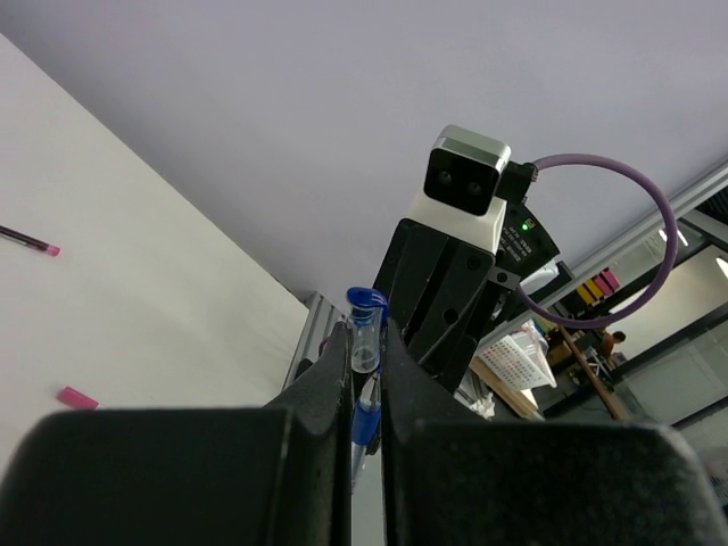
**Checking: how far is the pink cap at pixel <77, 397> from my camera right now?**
38.8 cm.

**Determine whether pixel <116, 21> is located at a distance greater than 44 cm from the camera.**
Yes.

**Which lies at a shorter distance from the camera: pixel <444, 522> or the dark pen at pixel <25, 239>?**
Pixel <444, 522>.

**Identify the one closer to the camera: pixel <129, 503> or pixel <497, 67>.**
Pixel <129, 503>.

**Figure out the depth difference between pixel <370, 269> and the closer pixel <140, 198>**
20.4 cm.

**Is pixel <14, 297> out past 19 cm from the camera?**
Yes.

